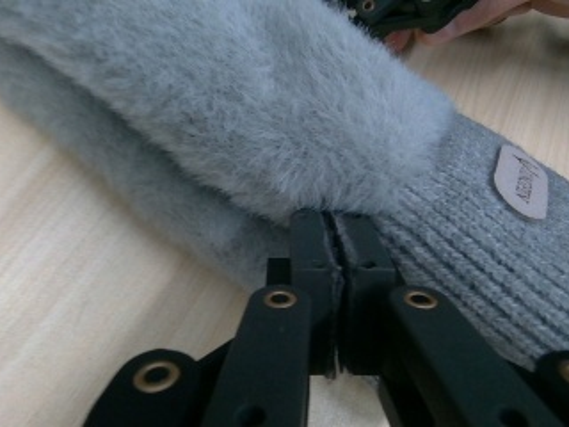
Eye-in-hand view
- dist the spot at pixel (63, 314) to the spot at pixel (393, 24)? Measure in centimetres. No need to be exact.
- 17 centimeters
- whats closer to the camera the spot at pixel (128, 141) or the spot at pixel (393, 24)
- the spot at pixel (128, 141)
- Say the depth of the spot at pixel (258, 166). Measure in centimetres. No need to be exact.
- 12 centimeters
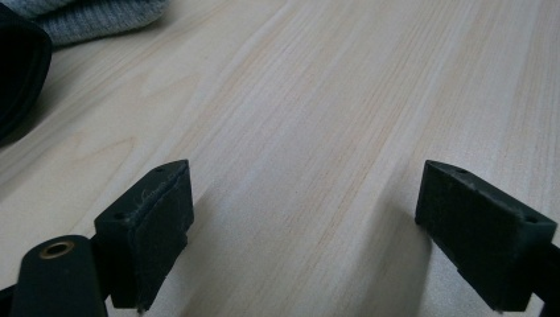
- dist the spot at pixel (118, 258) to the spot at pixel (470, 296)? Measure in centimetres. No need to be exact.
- 11 centimeters
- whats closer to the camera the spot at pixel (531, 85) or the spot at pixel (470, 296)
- the spot at pixel (470, 296)
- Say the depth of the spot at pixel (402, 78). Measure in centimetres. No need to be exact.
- 14 centimeters
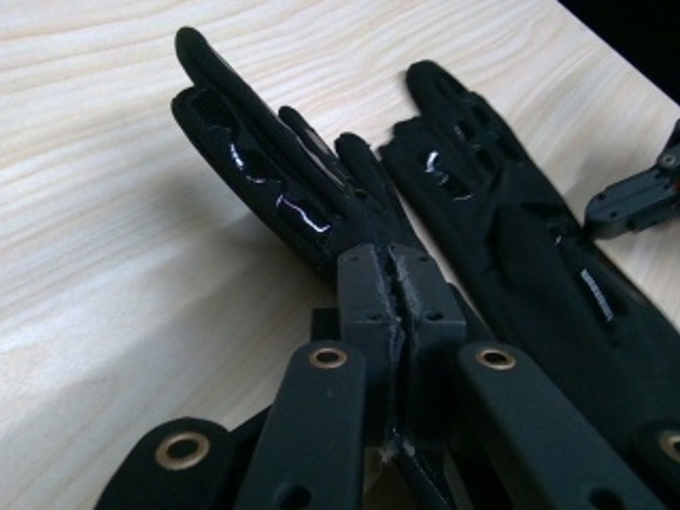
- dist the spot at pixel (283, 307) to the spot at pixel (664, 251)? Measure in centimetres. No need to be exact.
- 24 centimeters
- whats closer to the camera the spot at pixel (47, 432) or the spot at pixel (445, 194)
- the spot at pixel (47, 432)
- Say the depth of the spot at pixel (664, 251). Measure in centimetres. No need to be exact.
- 28 centimeters
